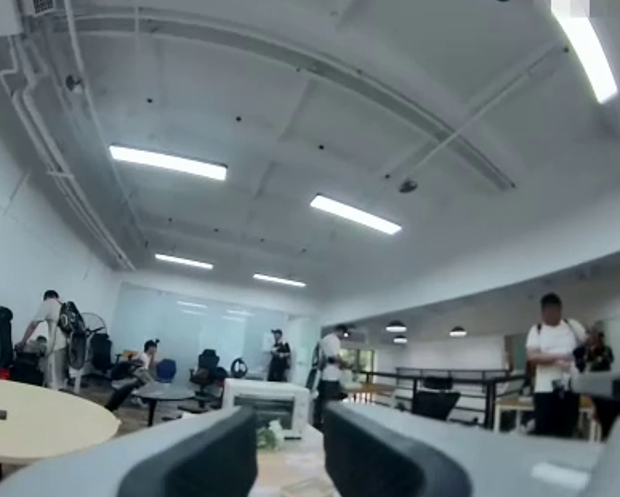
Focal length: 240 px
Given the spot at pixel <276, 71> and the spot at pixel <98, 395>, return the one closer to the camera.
the spot at pixel <276, 71>
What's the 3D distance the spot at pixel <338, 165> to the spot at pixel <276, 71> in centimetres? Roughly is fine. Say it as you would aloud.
one hundred seventy centimetres
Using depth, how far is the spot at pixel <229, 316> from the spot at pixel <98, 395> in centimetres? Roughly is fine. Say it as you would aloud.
three hundred fifty-six centimetres
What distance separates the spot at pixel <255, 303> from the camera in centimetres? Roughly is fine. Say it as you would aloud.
six hundred twenty-eight centimetres
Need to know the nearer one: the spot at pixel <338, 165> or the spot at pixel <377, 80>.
the spot at pixel <377, 80>
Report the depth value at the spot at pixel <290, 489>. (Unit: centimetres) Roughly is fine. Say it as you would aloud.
fifty-five centimetres
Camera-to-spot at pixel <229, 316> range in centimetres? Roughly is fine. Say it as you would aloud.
five hundred ninety centimetres
